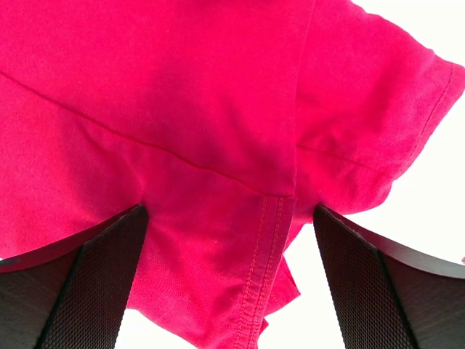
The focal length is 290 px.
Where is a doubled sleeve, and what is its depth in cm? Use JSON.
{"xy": [376, 91], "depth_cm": 14.2}
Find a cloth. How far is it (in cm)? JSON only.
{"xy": [228, 115], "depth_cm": 13.1}
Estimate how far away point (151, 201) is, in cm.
14.0
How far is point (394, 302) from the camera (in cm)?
7.4
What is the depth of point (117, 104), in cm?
12.1
